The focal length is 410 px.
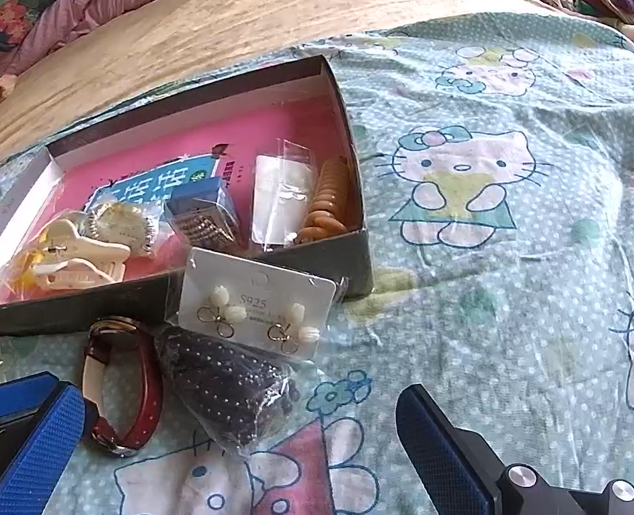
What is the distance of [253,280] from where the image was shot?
170 millimetres

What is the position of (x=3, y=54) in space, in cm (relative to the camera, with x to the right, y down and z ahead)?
(-108.5, -77.4, 103.9)

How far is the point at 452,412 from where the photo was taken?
0.486 feet

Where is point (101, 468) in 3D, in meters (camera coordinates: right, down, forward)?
(-0.102, 0.104, 0.163)

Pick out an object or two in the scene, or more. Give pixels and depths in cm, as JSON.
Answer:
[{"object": "bedspread", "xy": [545, 253], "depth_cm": 18.8}]

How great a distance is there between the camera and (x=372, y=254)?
215mm

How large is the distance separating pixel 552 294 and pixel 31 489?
0.206 meters

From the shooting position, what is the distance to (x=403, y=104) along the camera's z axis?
1.013 feet

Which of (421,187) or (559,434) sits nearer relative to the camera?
(559,434)

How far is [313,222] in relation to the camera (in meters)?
0.197

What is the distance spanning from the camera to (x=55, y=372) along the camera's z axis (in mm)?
204

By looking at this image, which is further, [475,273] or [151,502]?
[475,273]

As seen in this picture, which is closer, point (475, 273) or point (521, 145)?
point (475, 273)

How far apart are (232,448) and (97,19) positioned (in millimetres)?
1581

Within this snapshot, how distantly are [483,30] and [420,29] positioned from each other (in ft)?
0.240

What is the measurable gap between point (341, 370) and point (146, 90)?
46.0cm

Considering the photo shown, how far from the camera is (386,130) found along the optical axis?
283 millimetres

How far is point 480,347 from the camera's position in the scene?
0.164m
